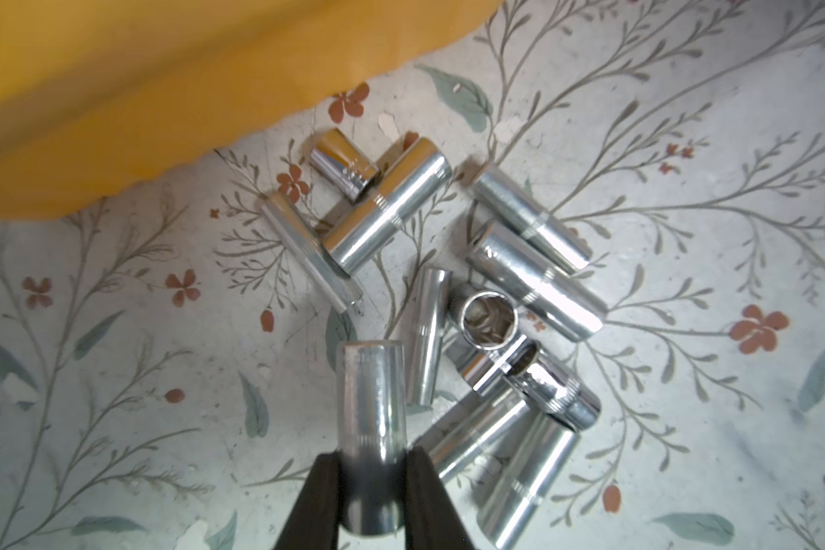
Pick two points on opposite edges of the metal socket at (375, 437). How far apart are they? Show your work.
True span ~ 1.8 cm
Opposite edges: (338, 438), (406, 437)
Apparent span = sqrt((406 - 338)**2 + (438 - 437)**2) = 68 px
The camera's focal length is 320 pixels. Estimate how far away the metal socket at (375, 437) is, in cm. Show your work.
Depth = focal length * true span / apparent span = 320 * 1.8 / 68 = 8.5 cm
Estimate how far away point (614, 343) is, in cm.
11.9
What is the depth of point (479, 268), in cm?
11.9
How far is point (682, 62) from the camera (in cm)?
11.0
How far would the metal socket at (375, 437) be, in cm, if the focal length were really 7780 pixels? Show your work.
Depth = focal length * true span / apparent span = 7780 * 1.8 / 68 = 205.9 cm
